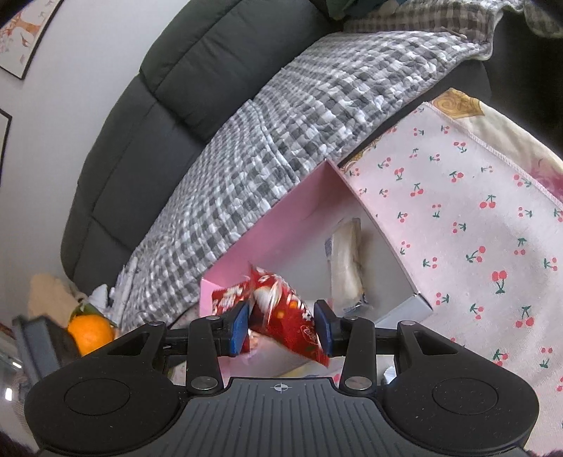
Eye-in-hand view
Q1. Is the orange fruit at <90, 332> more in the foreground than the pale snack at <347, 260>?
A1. No.

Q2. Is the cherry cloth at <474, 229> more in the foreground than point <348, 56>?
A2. Yes.

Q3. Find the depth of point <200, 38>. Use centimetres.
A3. 58.9 centimetres.

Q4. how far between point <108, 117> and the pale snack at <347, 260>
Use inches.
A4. 41.9 inches.

